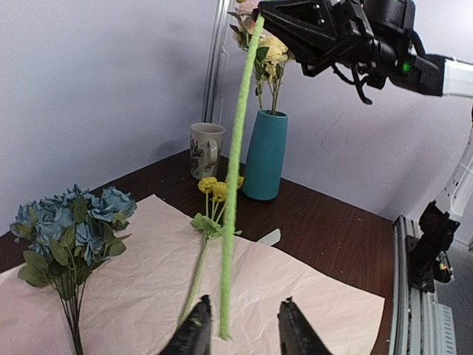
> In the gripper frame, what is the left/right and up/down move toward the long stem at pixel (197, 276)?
left by 7.8 centimetres and down by 20.6 centimetres
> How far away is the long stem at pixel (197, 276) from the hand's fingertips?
30.9 centimetres
